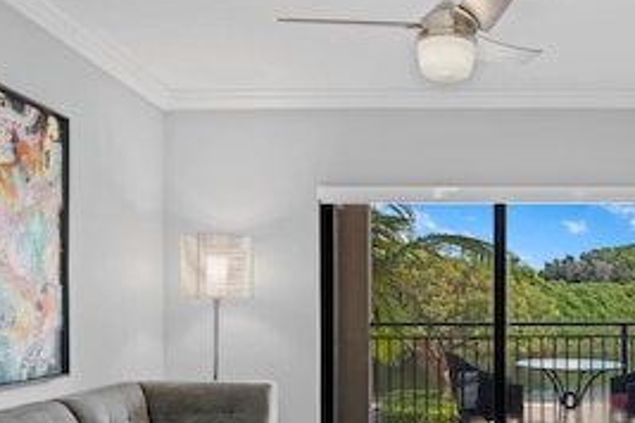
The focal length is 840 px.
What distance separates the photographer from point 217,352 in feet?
18.2

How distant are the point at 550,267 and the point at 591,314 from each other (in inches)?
16.8

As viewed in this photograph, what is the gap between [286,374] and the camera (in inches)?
219

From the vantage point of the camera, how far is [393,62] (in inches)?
189

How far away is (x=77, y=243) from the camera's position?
175 inches

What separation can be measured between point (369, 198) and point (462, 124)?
30.8 inches

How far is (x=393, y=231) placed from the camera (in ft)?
18.7

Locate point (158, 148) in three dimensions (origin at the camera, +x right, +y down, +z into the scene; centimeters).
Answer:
(-100, -39, 567)

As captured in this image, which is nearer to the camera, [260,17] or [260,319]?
[260,17]

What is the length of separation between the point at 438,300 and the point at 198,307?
1584 millimetres

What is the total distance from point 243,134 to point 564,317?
2.46 metres

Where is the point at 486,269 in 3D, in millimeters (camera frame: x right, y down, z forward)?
(1141, 393, 5573)

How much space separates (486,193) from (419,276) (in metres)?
0.73

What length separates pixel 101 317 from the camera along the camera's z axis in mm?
4695

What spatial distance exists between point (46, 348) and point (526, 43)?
109 inches

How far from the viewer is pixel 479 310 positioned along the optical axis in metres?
5.57

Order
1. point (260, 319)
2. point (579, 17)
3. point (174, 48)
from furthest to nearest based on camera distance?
point (260, 319) → point (174, 48) → point (579, 17)

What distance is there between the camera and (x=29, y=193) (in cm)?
391

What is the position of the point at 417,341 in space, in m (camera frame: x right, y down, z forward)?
(0.68, 0.88, 5.65)

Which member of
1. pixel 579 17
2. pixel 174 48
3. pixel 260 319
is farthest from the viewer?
pixel 260 319

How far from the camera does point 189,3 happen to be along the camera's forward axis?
13.2 feet

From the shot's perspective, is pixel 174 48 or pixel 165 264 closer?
pixel 174 48
